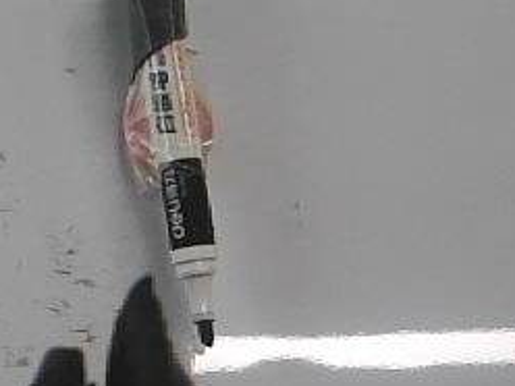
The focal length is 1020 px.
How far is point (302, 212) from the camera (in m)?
0.340
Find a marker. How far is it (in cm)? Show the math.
Pixel: (165, 123)
Edges: (125, 135), (210, 132)
Size in the image = sqrt((210 - 125)^2 + (135 - 132)^2) = 85 px
Real size ≈ 2.8 cm
Distance = focal length * real size / size in the image = 1020 * 2.8 / 85 = 33.6 cm
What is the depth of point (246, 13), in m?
0.355
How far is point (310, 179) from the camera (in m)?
0.342
